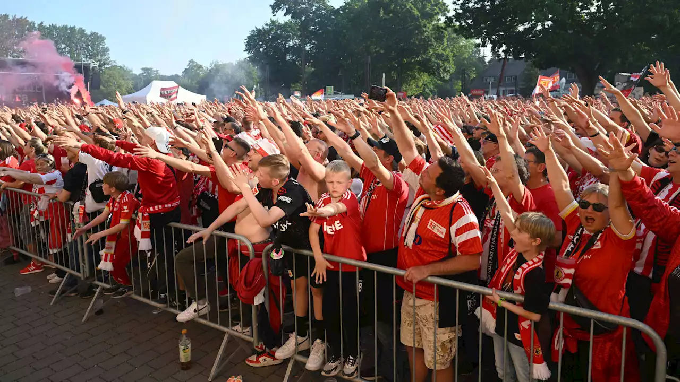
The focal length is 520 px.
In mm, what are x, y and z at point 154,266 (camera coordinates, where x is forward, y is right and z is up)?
(6301, -2253, -912)

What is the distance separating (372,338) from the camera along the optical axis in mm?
5602

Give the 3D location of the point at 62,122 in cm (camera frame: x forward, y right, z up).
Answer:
(1045, -558, 138)

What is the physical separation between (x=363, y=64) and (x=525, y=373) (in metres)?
66.9

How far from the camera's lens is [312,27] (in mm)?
76875

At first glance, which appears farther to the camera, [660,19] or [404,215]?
[660,19]

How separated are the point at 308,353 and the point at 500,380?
5.84 feet

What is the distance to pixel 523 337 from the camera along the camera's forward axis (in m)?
3.48

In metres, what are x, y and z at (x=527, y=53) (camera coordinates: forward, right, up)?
(37.56, 13.58, 9.97)

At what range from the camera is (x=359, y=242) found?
4.40 meters

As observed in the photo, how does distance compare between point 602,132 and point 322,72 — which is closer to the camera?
point 602,132

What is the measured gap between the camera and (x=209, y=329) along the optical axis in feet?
19.4

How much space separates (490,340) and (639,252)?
1487 mm

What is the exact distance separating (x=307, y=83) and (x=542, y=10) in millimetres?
46259

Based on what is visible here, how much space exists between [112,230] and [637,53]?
123ft

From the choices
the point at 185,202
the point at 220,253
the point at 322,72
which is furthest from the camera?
the point at 322,72

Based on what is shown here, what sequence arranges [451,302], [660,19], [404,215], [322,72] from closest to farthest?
[451,302], [404,215], [660,19], [322,72]

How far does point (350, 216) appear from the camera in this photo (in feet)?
14.3

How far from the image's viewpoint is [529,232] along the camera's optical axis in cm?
347

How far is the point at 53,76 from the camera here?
44.3m

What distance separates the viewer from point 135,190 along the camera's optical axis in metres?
6.41

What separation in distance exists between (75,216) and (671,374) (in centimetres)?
655

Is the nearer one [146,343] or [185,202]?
[146,343]
